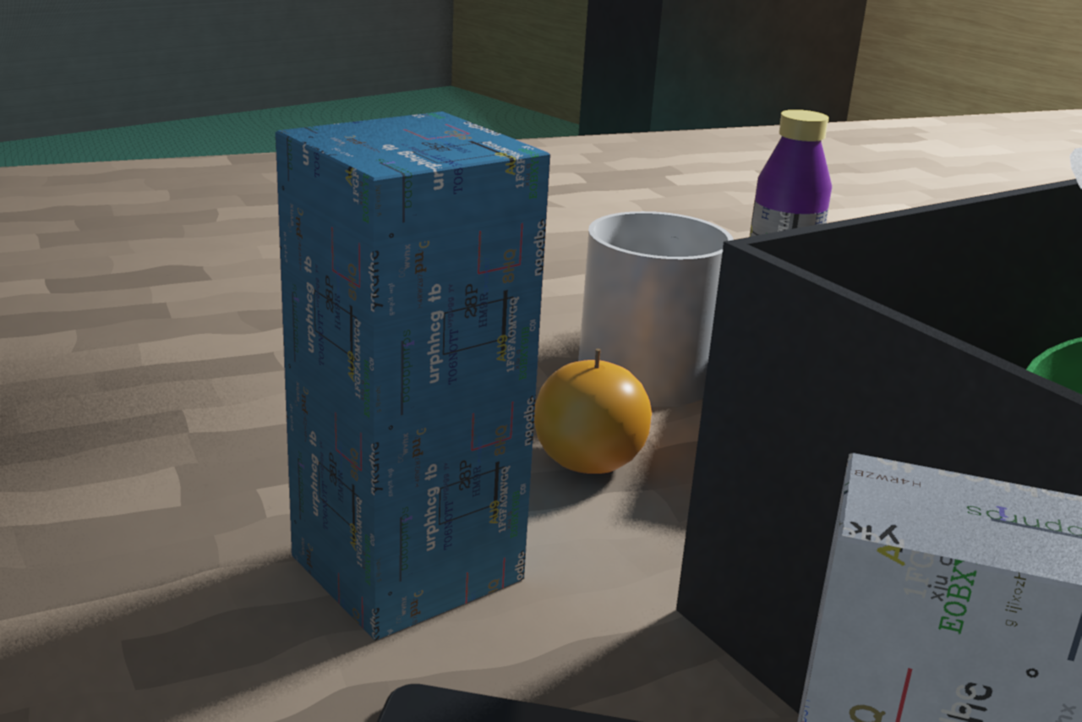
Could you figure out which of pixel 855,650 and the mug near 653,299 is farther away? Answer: The mug near 653,299
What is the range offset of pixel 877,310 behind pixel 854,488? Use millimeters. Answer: Approx. 133 millimetres
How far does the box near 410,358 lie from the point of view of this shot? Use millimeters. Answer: Approx. 436 millimetres
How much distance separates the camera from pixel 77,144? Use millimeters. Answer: Approx. 3608 millimetres
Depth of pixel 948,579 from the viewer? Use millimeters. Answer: Approx. 230 millimetres
